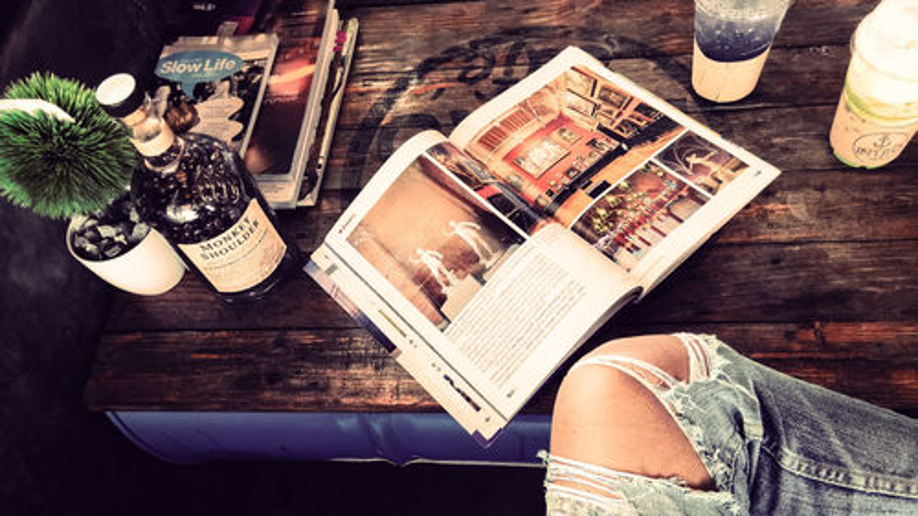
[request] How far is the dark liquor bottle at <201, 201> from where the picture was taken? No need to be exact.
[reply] Approx. 31 in.
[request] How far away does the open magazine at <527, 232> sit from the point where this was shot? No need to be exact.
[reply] Approx. 32 in.
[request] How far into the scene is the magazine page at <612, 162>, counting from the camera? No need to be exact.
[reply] Approx. 34 in.
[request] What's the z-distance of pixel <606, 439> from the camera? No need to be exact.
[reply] Approx. 27 in.
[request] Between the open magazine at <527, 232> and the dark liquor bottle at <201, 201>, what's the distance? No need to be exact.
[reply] Approx. 11 in.
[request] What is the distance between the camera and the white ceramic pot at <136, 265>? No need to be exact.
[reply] Approx. 33 in.
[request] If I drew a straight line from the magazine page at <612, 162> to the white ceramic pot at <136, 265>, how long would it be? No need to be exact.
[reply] Approx. 18 in.
